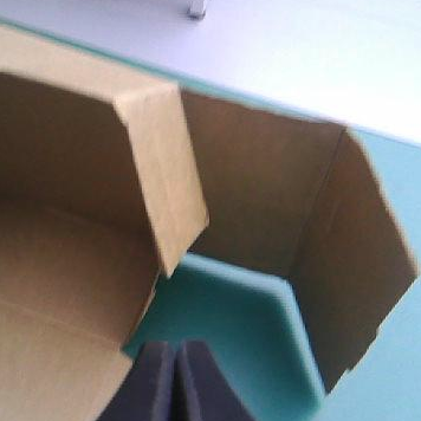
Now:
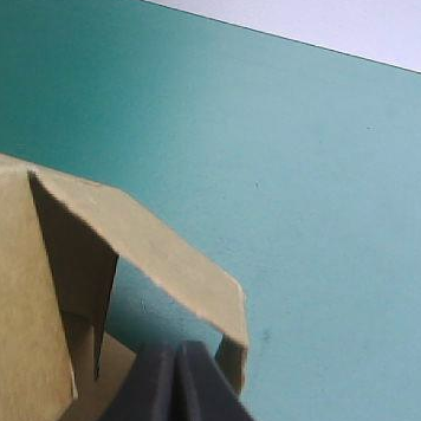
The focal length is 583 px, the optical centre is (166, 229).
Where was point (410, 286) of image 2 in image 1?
[417, 367]
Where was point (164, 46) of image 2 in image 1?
hidden
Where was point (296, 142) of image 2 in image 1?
hidden
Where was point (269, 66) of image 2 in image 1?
hidden
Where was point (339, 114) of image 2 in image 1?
hidden
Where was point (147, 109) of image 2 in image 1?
hidden
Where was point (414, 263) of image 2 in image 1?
out of view
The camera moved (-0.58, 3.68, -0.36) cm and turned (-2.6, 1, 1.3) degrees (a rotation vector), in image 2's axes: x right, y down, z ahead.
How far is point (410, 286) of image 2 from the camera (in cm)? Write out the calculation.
Match in image 1: (417, 367)
Lens distortion: small
With the camera's turn undone = (417, 367) rotated by (2.6, -1, -1.3) degrees = (405, 333)
Disparity in y = 333 - 286 = 47 px
Pixels from centre = 333 - 229 = 104 px
Depth = (focal length × move down - pixels from centre × move ahead) / disparity = (583 × 3.68 - 104 × (-0.36)) / 47 = (2145.44 - (-37.44)) / 47 = 2182.88 / 47 = 46.4 cm
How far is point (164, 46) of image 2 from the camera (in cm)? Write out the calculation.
Match in image 1: hidden, so can't triangulate
Depth ≈ 62.3 cm
